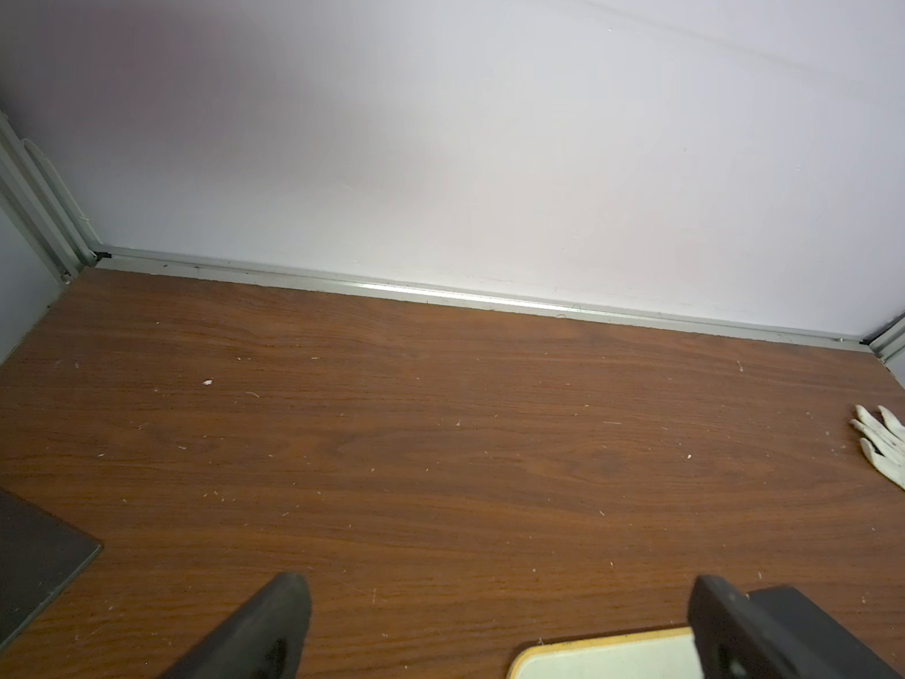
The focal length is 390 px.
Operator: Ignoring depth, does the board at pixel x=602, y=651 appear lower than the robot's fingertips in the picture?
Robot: yes
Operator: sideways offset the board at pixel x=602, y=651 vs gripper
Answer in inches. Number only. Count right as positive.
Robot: +3.0
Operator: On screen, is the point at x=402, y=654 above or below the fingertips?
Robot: below
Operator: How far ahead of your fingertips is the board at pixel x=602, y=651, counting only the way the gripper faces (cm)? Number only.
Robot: 9.9
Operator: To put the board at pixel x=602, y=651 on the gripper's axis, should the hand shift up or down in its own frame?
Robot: down
